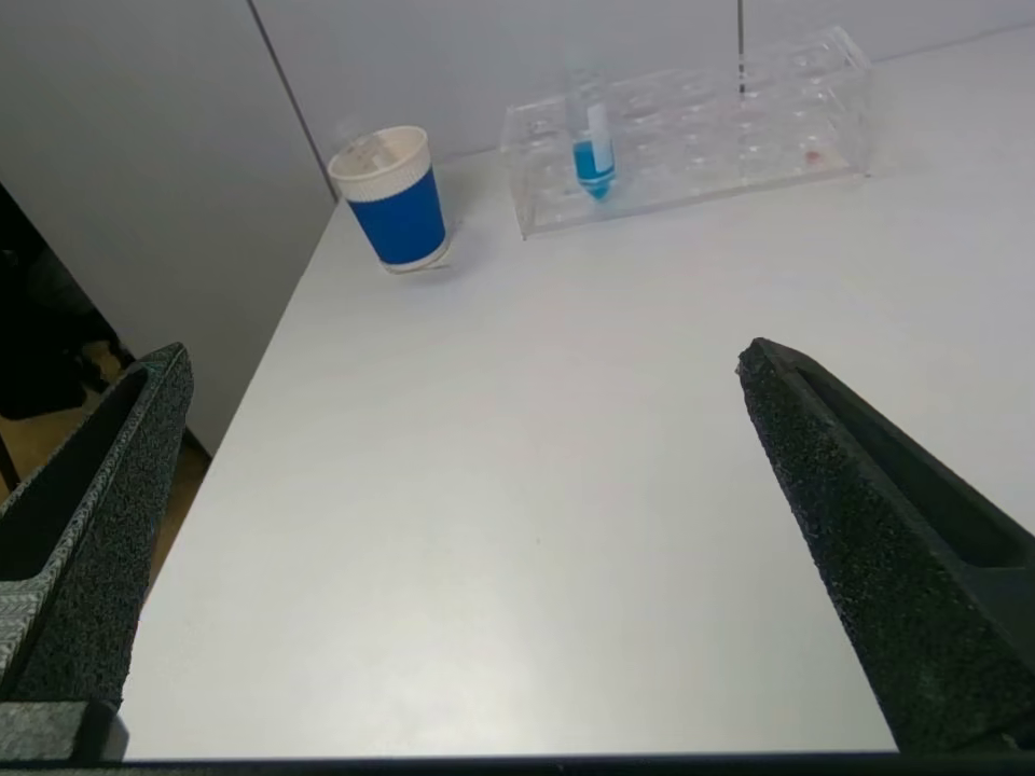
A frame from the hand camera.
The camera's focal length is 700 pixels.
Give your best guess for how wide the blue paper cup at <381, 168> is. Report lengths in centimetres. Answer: 6.7 centimetres.
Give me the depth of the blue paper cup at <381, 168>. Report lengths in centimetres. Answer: 53.6 centimetres.
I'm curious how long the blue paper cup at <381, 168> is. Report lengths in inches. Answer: 4.5 inches.
